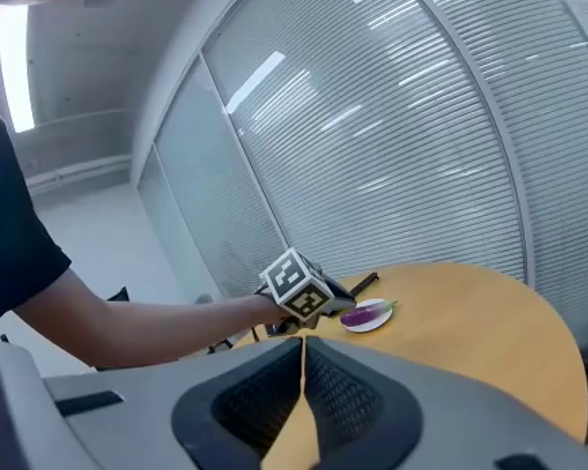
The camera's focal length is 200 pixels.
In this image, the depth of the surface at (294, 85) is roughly 825 millimetres.
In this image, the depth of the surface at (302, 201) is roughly 1021 millimetres.
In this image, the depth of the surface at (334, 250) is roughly 1005 millimetres.
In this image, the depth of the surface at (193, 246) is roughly 1870 millimetres.
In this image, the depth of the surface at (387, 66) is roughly 591 millimetres.
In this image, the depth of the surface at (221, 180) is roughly 1322 millimetres.
